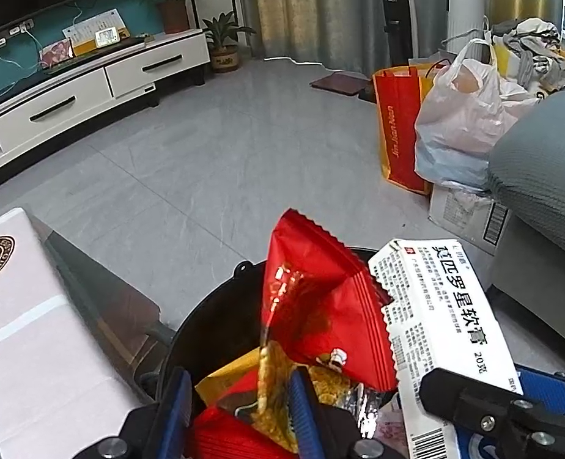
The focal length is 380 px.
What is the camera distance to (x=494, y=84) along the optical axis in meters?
0.657

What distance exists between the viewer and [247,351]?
0.926 ft

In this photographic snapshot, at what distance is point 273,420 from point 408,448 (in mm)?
70

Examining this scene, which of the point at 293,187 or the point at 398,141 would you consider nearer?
the point at 398,141

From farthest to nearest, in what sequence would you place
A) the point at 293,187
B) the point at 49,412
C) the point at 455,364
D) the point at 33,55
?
the point at 33,55, the point at 293,187, the point at 49,412, the point at 455,364

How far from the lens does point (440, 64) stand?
1062 millimetres

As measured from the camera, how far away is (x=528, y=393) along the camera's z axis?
127 millimetres

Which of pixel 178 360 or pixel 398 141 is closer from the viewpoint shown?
pixel 178 360

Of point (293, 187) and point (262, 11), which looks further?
point (262, 11)

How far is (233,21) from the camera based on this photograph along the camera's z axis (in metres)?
2.231

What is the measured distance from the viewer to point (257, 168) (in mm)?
1248

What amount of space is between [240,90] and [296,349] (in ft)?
6.507

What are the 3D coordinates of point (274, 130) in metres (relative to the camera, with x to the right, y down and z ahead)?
(-0.027, -0.401, 1.484)

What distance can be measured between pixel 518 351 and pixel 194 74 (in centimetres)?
205.3

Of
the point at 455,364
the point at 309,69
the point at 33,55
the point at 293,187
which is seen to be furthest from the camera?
the point at 309,69

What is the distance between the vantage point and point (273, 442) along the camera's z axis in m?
0.106

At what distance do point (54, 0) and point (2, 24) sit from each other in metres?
0.297

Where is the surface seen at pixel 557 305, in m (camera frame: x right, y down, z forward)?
(0.506, 0.113, 0.537)

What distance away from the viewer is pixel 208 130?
5.047ft

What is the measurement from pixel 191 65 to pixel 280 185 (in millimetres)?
1194

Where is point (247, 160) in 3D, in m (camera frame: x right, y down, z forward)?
(-0.117, -0.243, 1.299)

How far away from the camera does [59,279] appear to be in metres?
0.300

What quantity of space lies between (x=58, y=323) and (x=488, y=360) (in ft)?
0.964
